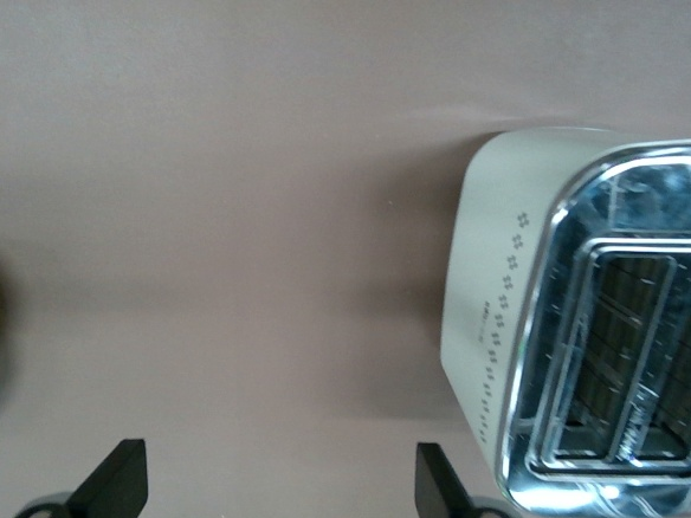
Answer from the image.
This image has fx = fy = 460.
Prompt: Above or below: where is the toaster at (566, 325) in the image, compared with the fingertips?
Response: In the image, the toaster at (566, 325) is above the fingertips.

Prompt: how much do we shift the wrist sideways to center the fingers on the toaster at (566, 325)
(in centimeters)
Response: Something like 15.1cm to the right.

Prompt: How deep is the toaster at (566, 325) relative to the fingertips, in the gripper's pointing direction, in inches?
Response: Approx. 3.6in.

